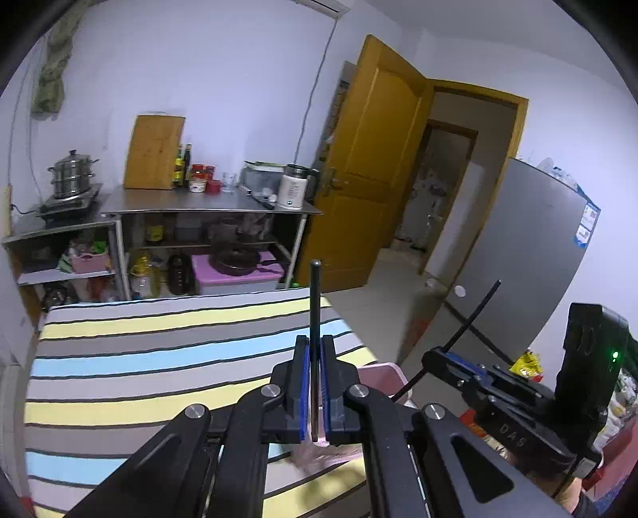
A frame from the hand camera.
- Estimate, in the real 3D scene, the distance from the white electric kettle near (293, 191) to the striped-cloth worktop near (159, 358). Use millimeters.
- approx. 1064 millimeters
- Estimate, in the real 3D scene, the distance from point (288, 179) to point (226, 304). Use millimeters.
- approx. 865 millimeters
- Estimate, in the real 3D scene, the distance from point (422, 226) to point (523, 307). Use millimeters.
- approx. 3329 millimeters
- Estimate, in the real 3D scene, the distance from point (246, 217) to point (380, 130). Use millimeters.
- approx. 1058 millimeters
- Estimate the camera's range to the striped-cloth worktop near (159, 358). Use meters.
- approx. 0.372 meters
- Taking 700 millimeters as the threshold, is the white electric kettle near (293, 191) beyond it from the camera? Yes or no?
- yes
